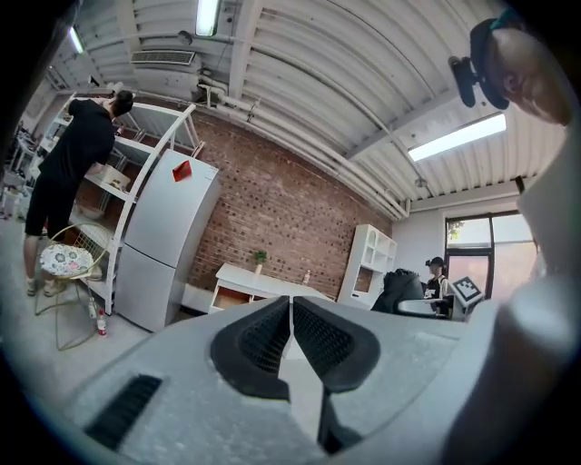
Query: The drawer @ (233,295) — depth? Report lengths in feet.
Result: About 3.7 ft.
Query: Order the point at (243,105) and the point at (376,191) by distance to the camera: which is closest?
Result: The point at (243,105).
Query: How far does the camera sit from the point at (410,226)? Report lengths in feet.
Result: About 8.1 ft.
